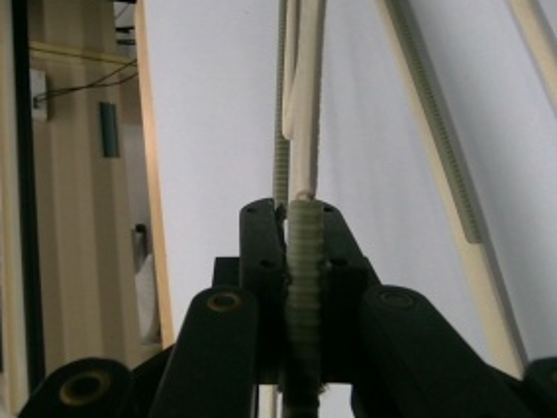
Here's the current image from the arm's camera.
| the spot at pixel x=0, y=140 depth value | 1.3 meters |
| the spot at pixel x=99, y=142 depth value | 1.5 meters |
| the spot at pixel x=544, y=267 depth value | 0.2 meters |
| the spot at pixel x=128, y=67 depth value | 1.6 meters |
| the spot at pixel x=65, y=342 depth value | 1.3 meters |
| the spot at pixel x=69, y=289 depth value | 1.3 meters |
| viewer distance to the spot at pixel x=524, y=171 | 0.2 meters |
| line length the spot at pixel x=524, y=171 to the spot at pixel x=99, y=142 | 1.5 meters |
